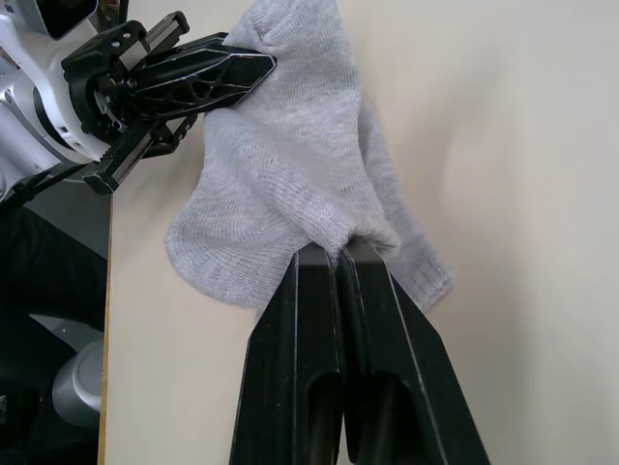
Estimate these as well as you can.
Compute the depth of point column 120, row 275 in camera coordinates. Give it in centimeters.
It's 26.5 cm away.
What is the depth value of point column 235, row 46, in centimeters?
16.0 cm, roughly.
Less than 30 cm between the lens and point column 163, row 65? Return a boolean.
True
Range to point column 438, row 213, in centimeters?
16.8 cm, roughly.
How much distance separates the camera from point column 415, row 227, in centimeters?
Approximately 14.5 cm.
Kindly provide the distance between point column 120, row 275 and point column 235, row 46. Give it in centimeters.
I'd say 18.3 cm.
